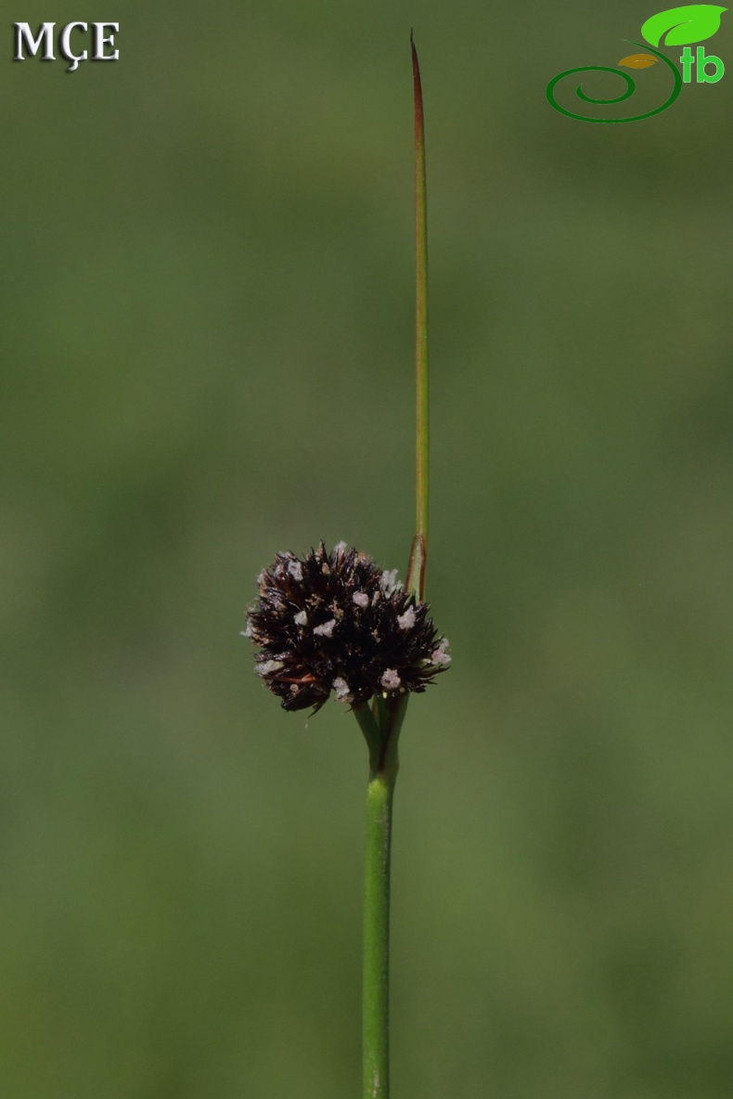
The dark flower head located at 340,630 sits 5 inches from the camera.
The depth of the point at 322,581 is 5 inches.
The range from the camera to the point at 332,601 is 5 inches.
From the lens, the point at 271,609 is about 5 inches away.
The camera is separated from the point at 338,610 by 5 inches.
